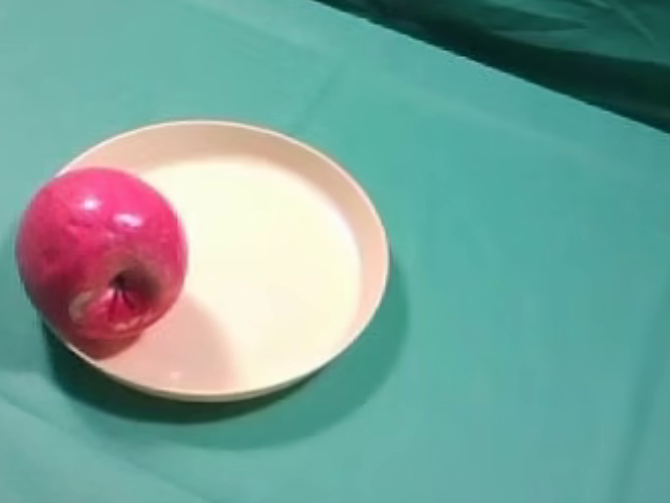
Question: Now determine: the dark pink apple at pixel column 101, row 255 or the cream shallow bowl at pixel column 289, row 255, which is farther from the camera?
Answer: the cream shallow bowl

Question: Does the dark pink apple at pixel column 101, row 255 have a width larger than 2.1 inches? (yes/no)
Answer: yes

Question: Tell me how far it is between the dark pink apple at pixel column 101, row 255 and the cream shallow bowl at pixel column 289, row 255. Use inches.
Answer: about 5.4 inches

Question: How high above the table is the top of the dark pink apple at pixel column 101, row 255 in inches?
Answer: about 3.6 inches

